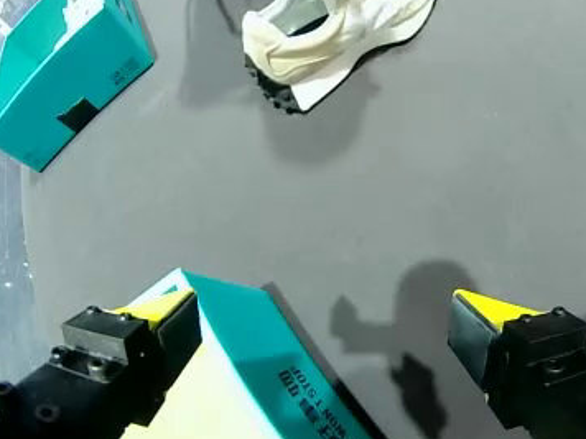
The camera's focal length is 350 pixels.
The distance from the camera to the sneaker near (x=344, y=25) is 307 mm.
Comparing the spot at pixel (x=144, y=400) and the spot at pixel (x=295, y=69), the more distant object is the spot at pixel (x=295, y=69).
From the viewpoint of this photo, the spot at pixel (x=130, y=326) is 75 mm away.
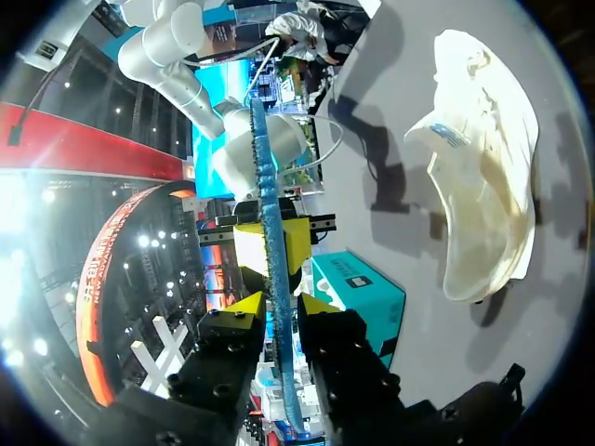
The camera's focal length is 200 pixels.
The distance from the camera to the spot at pixel (x=139, y=190) is 4388 mm.
Comparing the spot at pixel (x=161, y=265) and the spot at pixel (x=134, y=304), the more distant object is the spot at pixel (x=161, y=265).
From the viewpoint of this photo, the spot at pixel (x=158, y=358) is 3354 mm away.
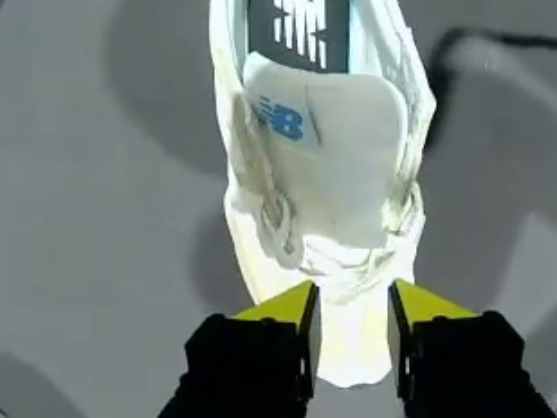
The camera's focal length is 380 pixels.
The distance from the camera to the spot at pixel (x=71, y=208) is 261 mm.
Comparing the spot at pixel (x=110, y=281) and the spot at pixel (x=529, y=96), the more distant object is the spot at pixel (x=110, y=281).
From the viewpoint of this photo, the spot at pixel (x=181, y=274) is 266 mm away.
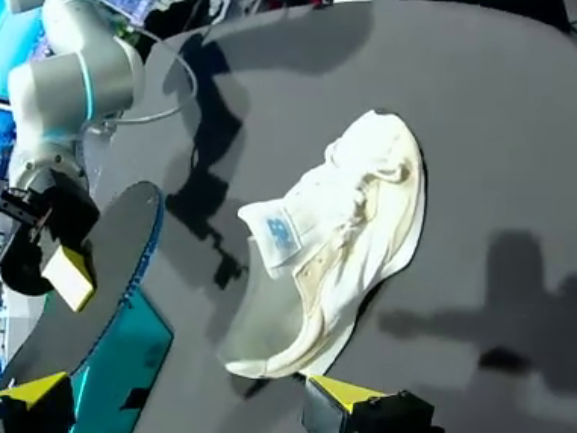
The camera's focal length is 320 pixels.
The distance from the camera to the spot at pixel (x=32, y=241) is 190 mm.
Comparing the spot at pixel (x=380, y=336) and the shoe near (x=335, y=244), the more distant object is the spot at pixel (x=380, y=336).
From the viewpoint of this photo, the insole near (x=126, y=239) is 164 mm away.
